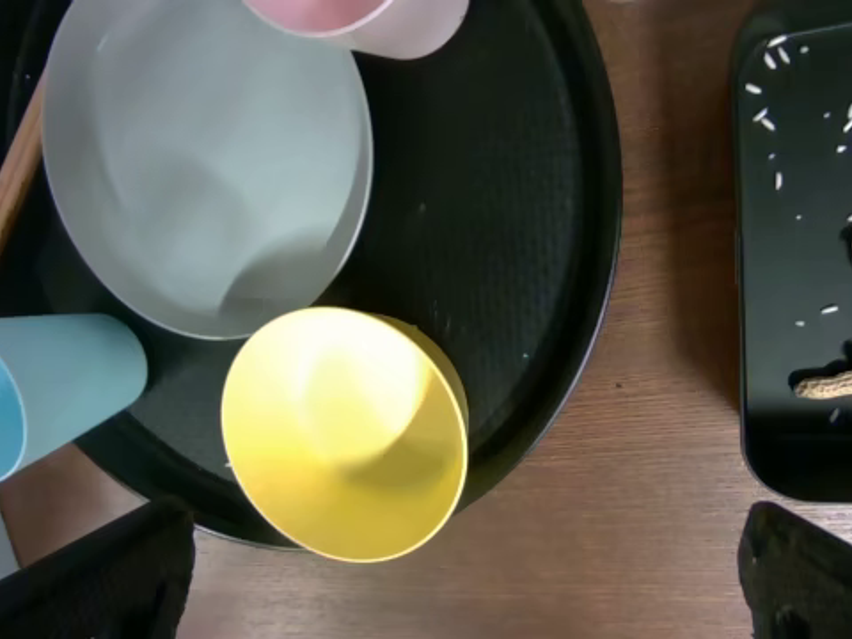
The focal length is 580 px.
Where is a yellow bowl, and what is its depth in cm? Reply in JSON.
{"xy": [345, 410], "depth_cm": 30.1}
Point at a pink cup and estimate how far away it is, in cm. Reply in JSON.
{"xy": [400, 29], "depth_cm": 20.5}
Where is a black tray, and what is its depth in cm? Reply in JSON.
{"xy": [487, 251], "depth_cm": 27.1}
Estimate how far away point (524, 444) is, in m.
0.28
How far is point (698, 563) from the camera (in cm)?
27.7
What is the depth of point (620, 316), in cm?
26.4
